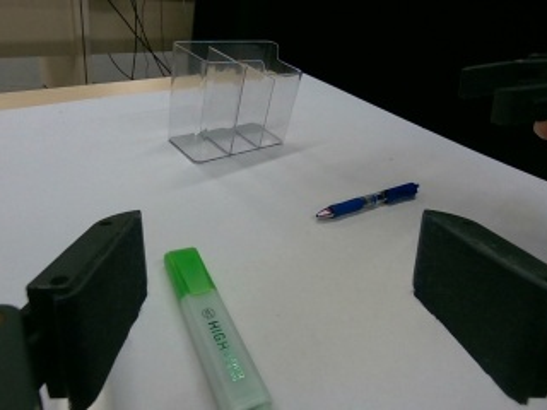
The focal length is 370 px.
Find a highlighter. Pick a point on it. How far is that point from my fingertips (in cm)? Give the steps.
Where the fingertips would meet: pixel (282, 229), depth ≈ 11.4 cm
Highlighter: pixel (217, 342), depth ≈ 20.2 cm
Forward = object depth - fingertip depth = 20.2 - 11.4 = 8.8 cm
Right of the fingertips ≈ -2.8 cm
Down from the fingertips ≈ 6.7 cm
Distance = √(forward² + right² + down²) = √(8.8² + (-2.8)² + 6.7²) = 11.4 cm
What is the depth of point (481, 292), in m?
0.079
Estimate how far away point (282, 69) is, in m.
0.409
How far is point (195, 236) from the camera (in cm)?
28.8
